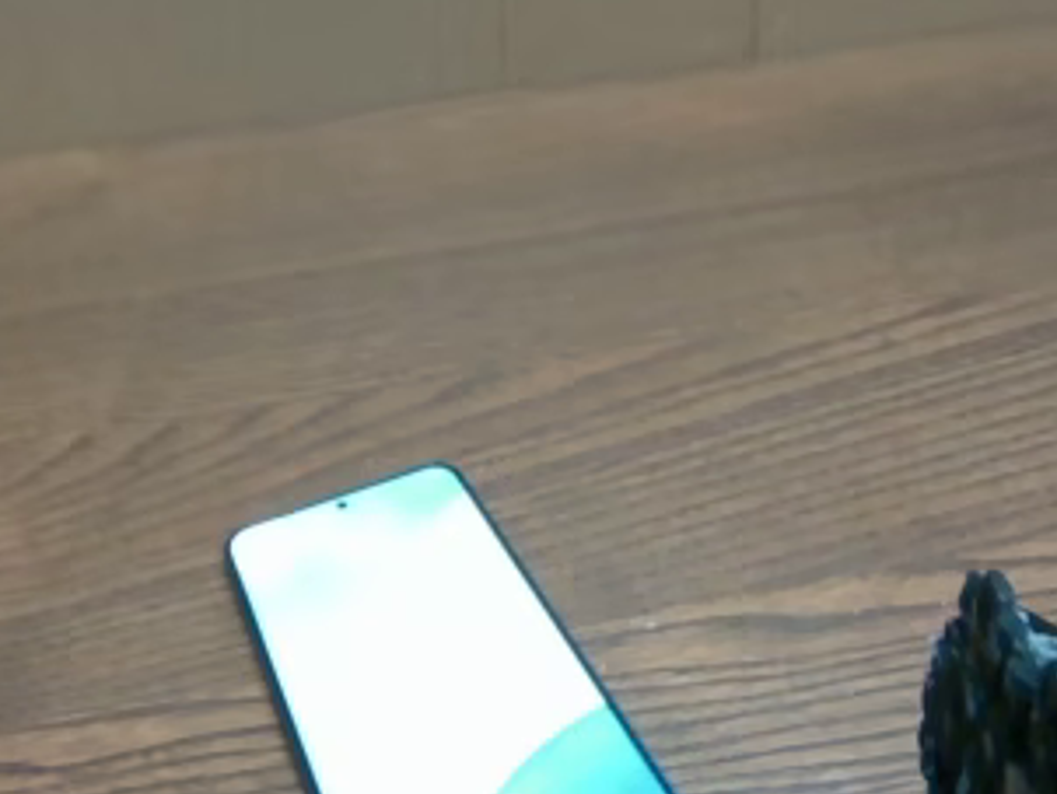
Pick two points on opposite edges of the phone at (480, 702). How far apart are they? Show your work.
Physical span: about 7.5 cm
Opposite edges: (301, 767), (587, 664)
Span in pixels = sqrt((587 - 301)^2 + (767 - 664)^2) = 304 px
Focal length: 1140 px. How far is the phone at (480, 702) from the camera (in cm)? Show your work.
Depth = focal length * physical span / span in pixels = 1140 * 7.5 / 304 = 28.1 cm
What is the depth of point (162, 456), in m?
0.385
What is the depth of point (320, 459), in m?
0.377
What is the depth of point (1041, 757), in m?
0.083
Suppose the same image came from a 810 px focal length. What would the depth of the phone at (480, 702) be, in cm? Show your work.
Depth = focal length * physical span / span in pixels = 810 * 7.5 / 304 = 20.0 cm
